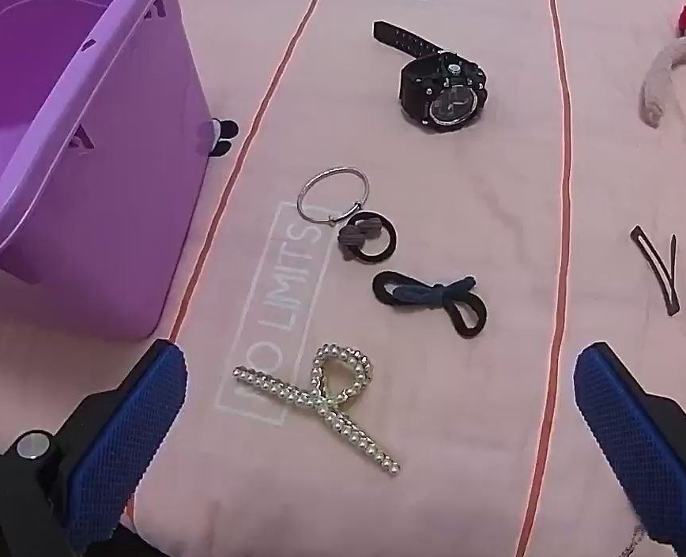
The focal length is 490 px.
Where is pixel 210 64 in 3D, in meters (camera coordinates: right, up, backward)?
(-0.132, 0.202, -0.423)

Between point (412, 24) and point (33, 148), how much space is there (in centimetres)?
37.1

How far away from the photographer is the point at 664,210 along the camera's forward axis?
1.011ft

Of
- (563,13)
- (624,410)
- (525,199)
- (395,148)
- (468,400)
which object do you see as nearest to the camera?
(624,410)

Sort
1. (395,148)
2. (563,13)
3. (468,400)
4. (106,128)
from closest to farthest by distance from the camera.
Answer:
(106,128)
(468,400)
(395,148)
(563,13)

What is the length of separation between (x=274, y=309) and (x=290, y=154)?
126 mm

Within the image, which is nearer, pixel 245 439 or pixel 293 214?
pixel 245 439

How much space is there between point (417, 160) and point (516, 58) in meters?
0.148

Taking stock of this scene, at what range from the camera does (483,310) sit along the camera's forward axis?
294mm

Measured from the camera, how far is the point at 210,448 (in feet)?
0.948

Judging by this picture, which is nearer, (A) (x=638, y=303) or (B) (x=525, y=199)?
(A) (x=638, y=303)

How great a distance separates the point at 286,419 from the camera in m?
0.291

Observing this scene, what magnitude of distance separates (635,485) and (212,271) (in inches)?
11.94

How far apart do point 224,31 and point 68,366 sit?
35.3cm

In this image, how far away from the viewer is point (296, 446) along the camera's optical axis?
28.4 centimetres

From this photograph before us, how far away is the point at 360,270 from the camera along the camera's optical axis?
325 millimetres

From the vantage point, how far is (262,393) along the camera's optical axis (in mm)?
300

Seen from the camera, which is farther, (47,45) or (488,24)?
(488,24)

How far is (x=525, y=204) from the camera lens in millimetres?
327

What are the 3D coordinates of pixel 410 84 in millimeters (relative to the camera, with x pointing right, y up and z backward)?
(50, 144, -339)

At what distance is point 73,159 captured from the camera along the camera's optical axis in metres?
0.193

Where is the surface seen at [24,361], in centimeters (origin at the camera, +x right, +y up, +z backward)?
(-25.7, -7.6, -32.7)

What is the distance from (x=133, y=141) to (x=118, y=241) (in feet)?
0.189
